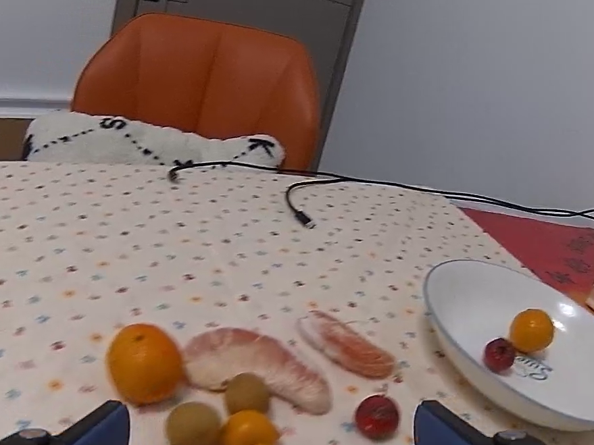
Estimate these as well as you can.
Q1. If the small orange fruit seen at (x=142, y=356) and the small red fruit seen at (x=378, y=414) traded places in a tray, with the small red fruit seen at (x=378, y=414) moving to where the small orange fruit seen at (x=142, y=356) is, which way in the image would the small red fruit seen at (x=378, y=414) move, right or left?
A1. Left.

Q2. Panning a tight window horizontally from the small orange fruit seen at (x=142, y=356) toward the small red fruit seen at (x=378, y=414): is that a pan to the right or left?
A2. Right.

